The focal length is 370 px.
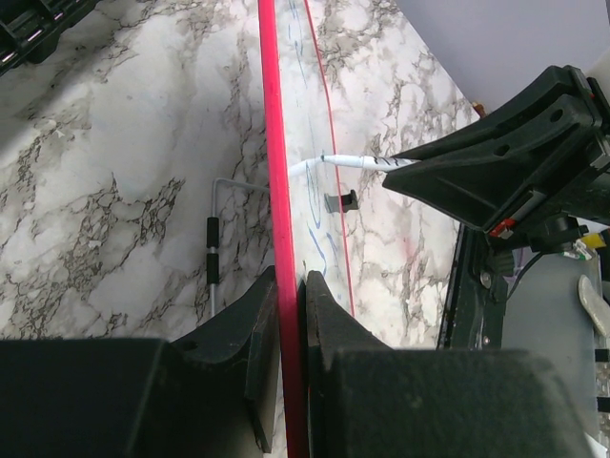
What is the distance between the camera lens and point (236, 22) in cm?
41.3

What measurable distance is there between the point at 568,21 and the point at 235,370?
811 millimetres

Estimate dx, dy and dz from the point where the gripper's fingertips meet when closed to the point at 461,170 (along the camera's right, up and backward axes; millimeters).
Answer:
(109, 61, -98)

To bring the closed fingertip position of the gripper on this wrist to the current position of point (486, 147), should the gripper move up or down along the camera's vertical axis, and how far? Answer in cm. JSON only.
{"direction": "up", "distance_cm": 7.4}

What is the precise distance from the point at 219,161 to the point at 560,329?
0.769 meters

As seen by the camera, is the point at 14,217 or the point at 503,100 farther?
the point at 503,100

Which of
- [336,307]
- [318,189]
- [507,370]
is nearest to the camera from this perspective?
[507,370]

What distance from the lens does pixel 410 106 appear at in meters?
0.603

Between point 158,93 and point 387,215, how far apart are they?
0.306 meters

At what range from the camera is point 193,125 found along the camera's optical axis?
347 millimetres

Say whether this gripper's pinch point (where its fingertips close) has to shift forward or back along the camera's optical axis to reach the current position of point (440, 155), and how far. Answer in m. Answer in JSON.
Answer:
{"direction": "forward", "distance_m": 0.108}

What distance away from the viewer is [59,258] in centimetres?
25.6

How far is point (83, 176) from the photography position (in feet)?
0.912

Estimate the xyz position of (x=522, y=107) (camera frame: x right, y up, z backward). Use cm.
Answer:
(13.5, 7.9, -23.2)

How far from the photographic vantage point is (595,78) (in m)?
0.218

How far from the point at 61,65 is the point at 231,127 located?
0.145m

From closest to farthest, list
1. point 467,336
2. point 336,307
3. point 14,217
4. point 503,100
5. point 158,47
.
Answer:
1. point 336,307
2. point 14,217
3. point 158,47
4. point 467,336
5. point 503,100

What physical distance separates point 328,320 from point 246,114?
337 millimetres

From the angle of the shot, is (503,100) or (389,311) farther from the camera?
(503,100)

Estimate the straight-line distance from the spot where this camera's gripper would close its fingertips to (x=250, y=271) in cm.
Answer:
20.3

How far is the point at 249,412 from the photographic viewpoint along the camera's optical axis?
0.076m

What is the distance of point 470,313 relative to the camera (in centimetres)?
55.6

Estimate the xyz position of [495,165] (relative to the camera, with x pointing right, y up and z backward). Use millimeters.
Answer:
(119, 43, -235)

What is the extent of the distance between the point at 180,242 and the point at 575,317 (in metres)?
0.882

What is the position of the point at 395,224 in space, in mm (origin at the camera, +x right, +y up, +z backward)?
(117, 12, -500)

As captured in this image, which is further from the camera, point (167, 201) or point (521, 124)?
point (167, 201)

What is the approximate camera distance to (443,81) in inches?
27.79
